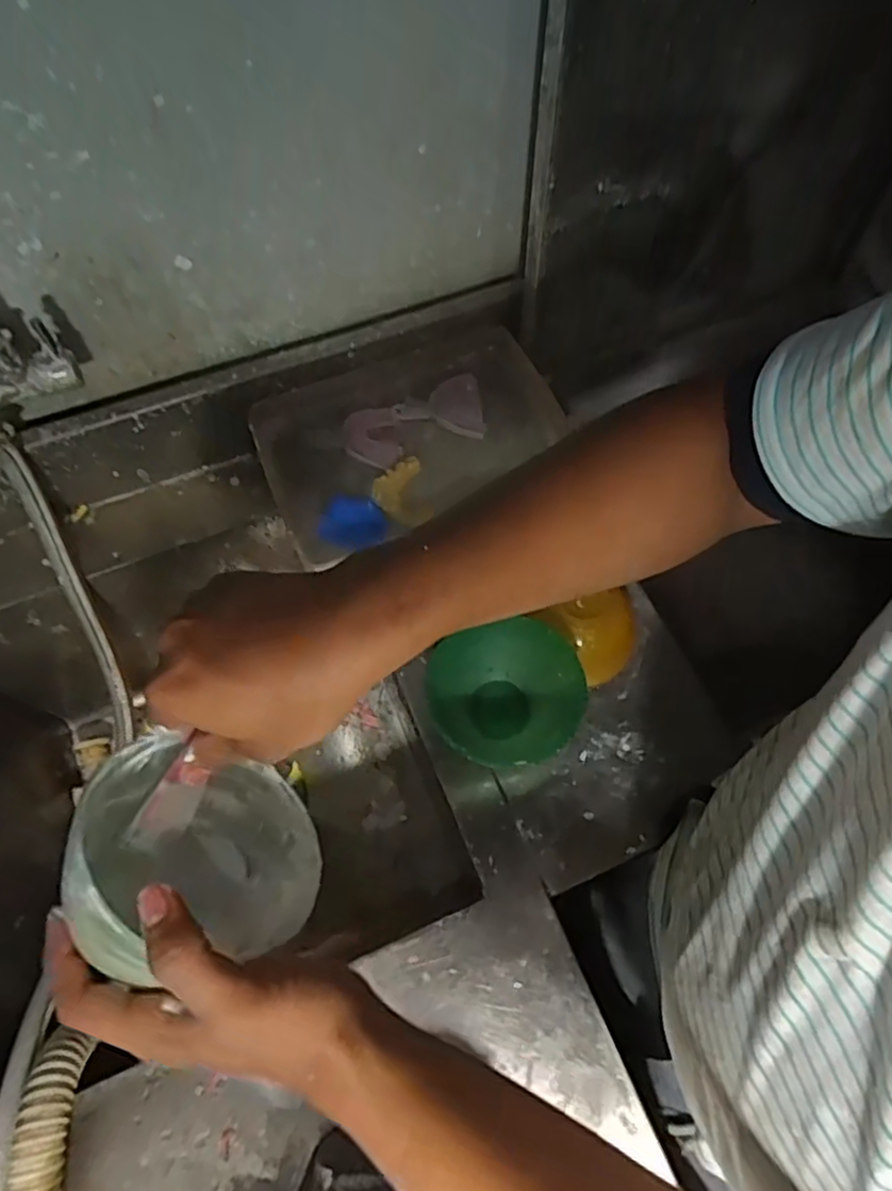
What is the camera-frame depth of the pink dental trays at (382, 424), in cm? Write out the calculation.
Edge pixels: (343, 446), (482, 402)
Real size across the view ≈ 14.7 cm
Size in pixels = √((482 − 343)² + (446 − 402)²) = 146 px
Focal length ≈ 660 px
Distance from the camera = focal length × real size / size in pixels = 660 × 14.7 / 146 = 66.5 cm
